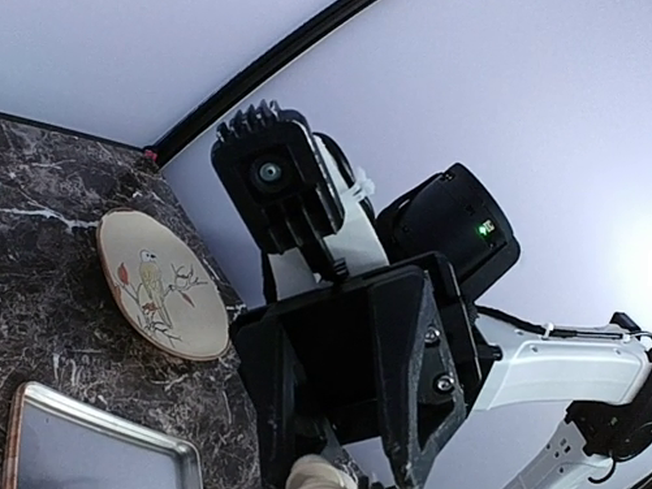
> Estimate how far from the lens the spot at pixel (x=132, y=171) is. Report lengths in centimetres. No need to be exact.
roughly 60 cm
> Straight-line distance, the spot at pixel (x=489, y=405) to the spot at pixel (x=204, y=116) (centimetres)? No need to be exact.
roughly 65 cm
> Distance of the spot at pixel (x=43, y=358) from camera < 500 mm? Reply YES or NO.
YES
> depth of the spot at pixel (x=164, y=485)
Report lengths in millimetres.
roughly 309 mm
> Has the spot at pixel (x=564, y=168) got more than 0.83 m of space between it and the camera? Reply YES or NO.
NO
